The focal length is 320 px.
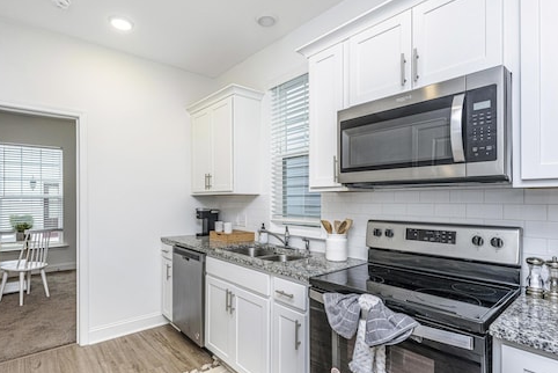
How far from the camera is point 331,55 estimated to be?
2067mm

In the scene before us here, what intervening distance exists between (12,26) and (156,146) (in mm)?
1494

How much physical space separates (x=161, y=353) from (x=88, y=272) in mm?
1010

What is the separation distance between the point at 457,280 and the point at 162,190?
9.29ft

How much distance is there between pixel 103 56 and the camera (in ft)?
10.1

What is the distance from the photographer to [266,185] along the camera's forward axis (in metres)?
3.11

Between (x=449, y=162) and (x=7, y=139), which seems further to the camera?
(x=7, y=139)

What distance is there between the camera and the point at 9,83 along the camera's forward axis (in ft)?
8.50

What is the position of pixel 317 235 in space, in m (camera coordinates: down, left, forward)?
(0.39, -0.30, 2.56)

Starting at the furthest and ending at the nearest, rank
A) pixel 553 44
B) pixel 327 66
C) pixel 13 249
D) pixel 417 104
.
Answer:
pixel 13 249 → pixel 327 66 → pixel 417 104 → pixel 553 44

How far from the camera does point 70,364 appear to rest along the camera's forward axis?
8.25 ft

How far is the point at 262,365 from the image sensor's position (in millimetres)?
2040

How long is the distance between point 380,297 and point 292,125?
72.1 inches

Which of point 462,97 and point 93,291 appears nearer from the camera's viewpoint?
point 462,97

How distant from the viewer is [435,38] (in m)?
1.60

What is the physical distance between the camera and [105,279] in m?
3.01

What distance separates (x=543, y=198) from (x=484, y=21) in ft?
2.72

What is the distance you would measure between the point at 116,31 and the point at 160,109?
0.84 meters

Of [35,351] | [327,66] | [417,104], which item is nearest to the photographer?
[417,104]

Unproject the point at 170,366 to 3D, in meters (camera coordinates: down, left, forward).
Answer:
(1.44, 0.87, 2.51)

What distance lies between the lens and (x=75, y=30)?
9.18 ft

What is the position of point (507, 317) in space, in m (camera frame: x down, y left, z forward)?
(0.46, -0.80, 1.16)

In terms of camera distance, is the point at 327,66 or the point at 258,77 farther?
the point at 258,77
